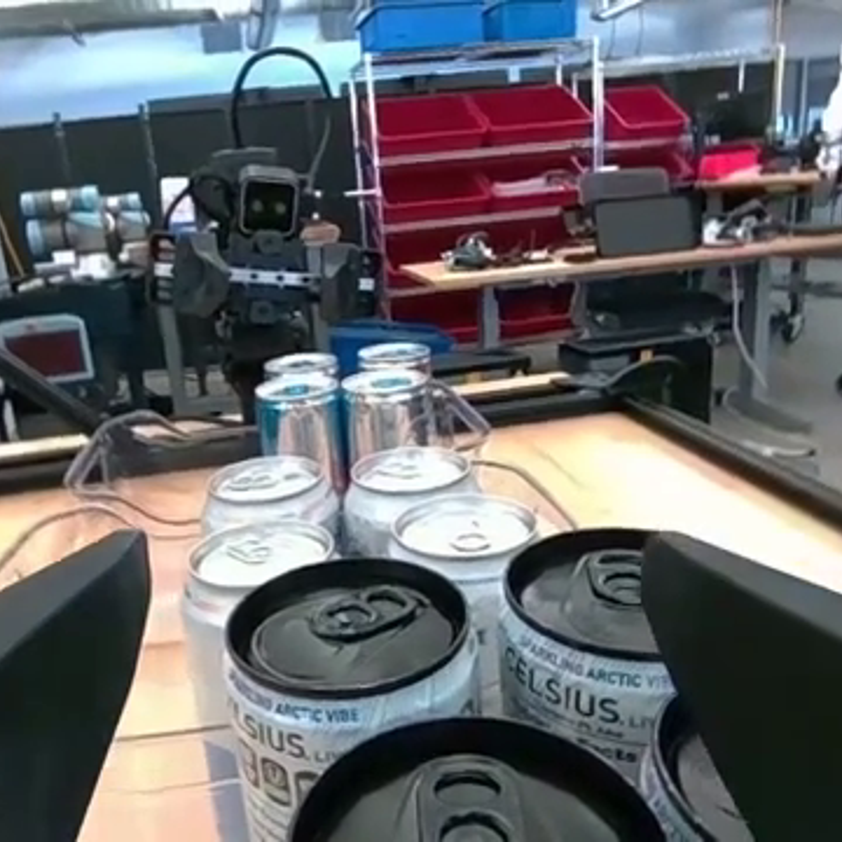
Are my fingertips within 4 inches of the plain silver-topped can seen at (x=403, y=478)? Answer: No
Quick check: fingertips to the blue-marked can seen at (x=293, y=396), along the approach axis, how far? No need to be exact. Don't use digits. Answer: Thirteen inches
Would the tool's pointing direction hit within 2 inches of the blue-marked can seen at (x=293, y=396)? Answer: No
